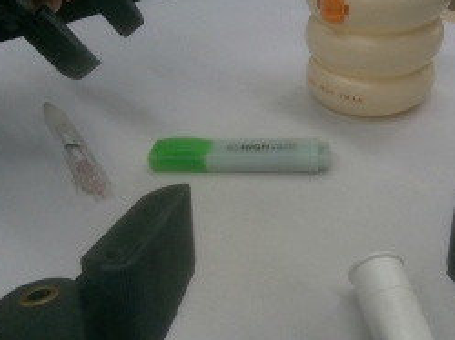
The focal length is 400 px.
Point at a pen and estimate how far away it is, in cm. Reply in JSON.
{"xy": [199, 155], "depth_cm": 26.4}
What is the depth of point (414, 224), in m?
0.226
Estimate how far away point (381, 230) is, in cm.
22.4
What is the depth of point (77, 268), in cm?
21.3
